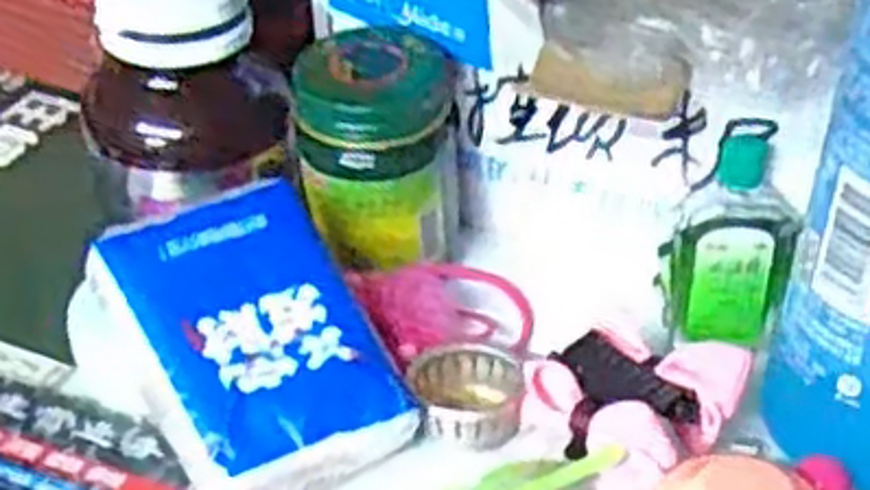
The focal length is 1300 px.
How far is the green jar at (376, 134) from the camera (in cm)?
36.7
